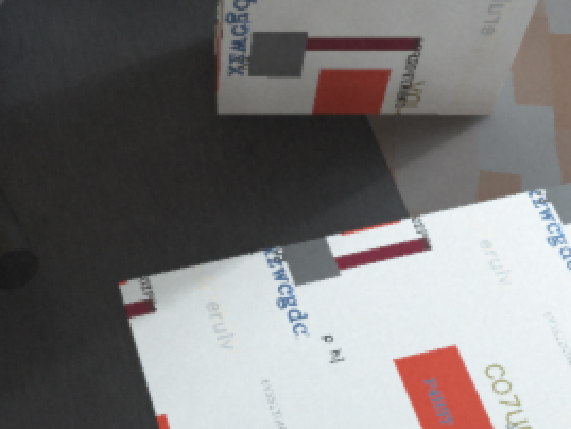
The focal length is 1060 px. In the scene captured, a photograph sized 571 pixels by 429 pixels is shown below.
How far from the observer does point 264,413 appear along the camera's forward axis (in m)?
0.471

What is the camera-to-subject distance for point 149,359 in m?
0.481

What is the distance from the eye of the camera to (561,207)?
554 millimetres

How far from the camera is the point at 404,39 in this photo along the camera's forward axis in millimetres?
535

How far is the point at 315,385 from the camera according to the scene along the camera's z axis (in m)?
0.482

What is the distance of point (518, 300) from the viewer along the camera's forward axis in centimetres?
51.9

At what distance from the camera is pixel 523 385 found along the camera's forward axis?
49.3 cm

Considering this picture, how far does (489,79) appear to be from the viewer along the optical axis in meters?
0.563
